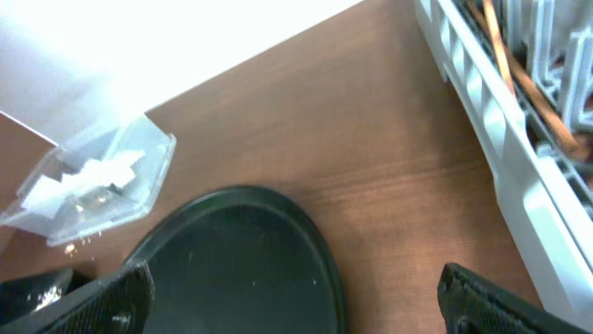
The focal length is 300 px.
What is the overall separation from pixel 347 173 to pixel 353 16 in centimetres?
34.4

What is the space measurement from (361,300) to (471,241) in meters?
0.100

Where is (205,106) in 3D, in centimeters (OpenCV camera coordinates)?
(-18.9, -12.7, 63.9)

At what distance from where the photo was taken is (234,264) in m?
0.344

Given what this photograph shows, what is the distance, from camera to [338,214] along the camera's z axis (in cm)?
31.4

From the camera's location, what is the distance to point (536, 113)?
0.816 ft

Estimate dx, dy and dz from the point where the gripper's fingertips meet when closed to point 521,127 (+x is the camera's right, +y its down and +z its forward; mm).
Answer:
(126, -56, 69)

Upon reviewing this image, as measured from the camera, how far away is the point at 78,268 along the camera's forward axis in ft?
1.718

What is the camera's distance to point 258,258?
0.333 meters

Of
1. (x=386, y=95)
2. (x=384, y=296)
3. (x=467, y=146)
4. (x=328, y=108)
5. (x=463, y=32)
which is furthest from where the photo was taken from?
(x=328, y=108)

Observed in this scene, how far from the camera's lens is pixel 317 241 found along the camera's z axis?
0.984 ft

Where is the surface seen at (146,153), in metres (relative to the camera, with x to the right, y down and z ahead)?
(-0.296, -0.025, 0.604)

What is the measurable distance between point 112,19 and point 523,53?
2.331 feet

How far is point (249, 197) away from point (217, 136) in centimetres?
19.9

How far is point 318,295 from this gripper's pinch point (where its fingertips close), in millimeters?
197

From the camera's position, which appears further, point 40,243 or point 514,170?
point 40,243

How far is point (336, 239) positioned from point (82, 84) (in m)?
0.795

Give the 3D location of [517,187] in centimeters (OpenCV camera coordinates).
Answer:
(13.8, 1.3, 18.4)

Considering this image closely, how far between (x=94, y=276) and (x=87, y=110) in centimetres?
54.7

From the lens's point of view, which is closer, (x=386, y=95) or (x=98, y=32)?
(x=386, y=95)

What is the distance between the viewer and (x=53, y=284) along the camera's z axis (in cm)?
51.5

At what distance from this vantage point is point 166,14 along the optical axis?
0.602m

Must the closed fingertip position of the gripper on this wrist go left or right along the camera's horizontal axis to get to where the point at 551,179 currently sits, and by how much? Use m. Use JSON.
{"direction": "right", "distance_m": 0.123}

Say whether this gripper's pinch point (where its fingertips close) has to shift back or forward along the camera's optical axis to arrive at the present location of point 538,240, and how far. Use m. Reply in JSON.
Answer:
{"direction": "forward", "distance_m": 0.074}

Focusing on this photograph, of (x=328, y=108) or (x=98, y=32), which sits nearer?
(x=328, y=108)

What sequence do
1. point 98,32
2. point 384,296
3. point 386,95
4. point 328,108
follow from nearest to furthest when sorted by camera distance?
point 384,296 < point 386,95 < point 328,108 < point 98,32

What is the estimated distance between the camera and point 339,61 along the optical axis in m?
0.477
